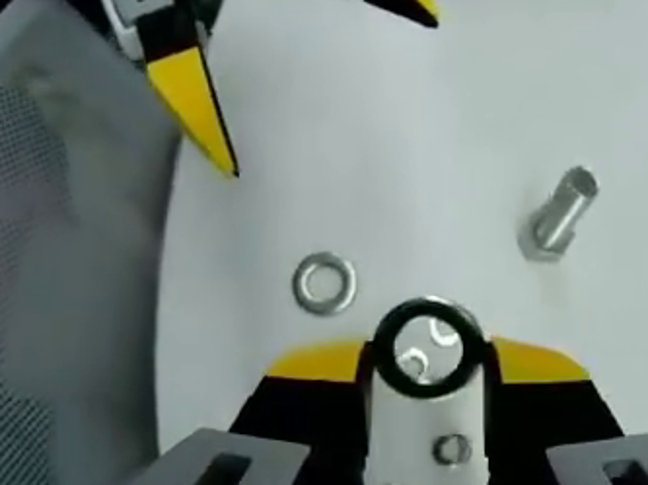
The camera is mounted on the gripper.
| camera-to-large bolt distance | 175 mm. |
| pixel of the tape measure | Not in this picture. |
